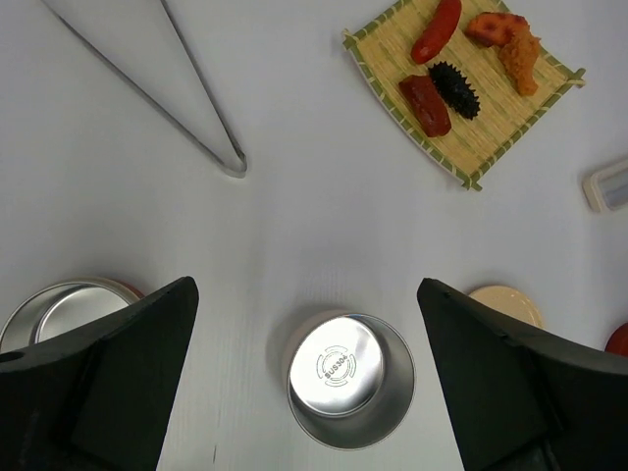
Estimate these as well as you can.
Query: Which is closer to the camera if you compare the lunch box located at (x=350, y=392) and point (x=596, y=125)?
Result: the lunch box located at (x=350, y=392)
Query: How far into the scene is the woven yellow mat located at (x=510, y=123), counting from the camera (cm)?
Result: about 44.5 cm
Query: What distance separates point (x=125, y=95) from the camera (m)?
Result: about 0.373 m
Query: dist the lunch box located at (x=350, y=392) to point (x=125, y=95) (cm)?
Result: about 37.2 cm
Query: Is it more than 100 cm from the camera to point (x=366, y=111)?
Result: no
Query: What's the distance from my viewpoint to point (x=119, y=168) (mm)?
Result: about 366 mm
